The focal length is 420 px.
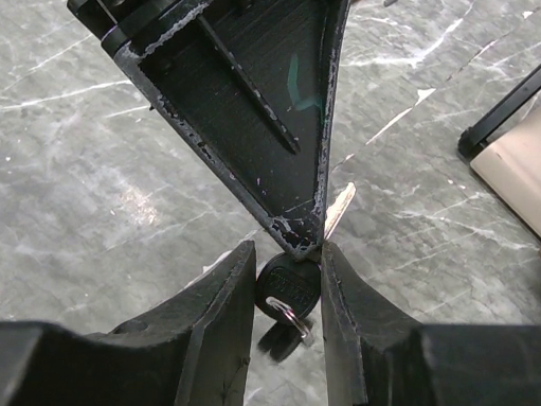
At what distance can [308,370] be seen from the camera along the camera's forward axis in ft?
0.83

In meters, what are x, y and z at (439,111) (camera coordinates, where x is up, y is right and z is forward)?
(0.081, 0.151, 0.358)

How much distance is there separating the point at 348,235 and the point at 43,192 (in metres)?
0.21

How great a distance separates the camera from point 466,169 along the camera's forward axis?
333 mm

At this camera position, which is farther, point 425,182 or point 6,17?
point 6,17

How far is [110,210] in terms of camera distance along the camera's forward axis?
0.944 feet

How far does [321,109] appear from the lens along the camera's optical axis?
0.427 feet

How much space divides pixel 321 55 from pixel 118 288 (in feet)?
0.66

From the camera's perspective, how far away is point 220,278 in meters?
0.11

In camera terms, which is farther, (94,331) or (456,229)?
(456,229)

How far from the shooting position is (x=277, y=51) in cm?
12.4

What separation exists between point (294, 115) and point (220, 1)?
0.04m

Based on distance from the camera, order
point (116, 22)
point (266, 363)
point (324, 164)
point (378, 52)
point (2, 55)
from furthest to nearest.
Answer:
point (378, 52) → point (2, 55) → point (266, 363) → point (324, 164) → point (116, 22)

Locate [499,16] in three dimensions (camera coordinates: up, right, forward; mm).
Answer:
(202, 248, 428)

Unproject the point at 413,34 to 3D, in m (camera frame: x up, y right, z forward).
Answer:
(0.167, 0.141, 0.400)

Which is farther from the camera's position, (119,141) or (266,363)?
(119,141)

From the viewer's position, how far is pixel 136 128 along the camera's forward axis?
31.9cm

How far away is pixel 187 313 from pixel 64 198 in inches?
9.35

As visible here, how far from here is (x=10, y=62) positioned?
335 mm

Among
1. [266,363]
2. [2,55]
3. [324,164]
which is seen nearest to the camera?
[324,164]

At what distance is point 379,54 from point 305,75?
288mm

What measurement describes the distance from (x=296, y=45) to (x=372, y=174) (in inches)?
8.29

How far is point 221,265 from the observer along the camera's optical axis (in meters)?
0.12
